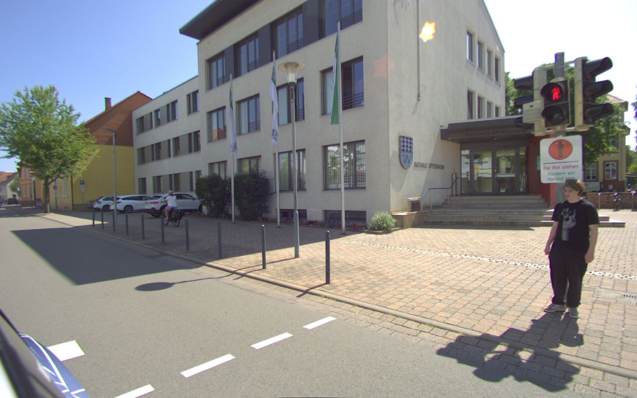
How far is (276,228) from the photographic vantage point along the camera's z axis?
1378cm

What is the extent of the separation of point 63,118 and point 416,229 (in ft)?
114

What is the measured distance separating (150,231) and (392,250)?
453 inches

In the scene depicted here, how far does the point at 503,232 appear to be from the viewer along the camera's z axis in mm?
11096

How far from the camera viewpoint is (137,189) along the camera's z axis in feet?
124

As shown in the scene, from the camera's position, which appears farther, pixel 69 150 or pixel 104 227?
pixel 69 150

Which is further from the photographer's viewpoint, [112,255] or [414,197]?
[414,197]

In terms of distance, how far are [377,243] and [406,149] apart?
194 inches

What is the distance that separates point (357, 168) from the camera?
45.2 feet

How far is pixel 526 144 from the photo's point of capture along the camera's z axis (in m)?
16.4

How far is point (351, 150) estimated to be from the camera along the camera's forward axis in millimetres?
14100

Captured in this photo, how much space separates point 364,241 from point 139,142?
34.9m

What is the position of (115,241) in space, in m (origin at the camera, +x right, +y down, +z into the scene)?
(-7.43, 1.58, 12.43)

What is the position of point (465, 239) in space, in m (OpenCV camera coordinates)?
(4.53, 1.20, 9.82)

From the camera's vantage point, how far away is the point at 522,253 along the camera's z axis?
7.78 meters

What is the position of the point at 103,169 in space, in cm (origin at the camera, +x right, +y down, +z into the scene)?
(-2306, -302, 3622)

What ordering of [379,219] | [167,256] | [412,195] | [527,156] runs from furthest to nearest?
[527,156], [412,195], [379,219], [167,256]

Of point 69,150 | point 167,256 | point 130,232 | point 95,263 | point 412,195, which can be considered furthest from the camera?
point 69,150

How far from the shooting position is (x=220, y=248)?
992 centimetres

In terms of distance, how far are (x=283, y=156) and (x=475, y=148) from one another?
9.96 meters

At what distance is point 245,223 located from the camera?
16266 mm

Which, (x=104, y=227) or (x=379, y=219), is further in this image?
(x=104, y=227)

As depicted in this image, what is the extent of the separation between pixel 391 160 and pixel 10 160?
34.1m
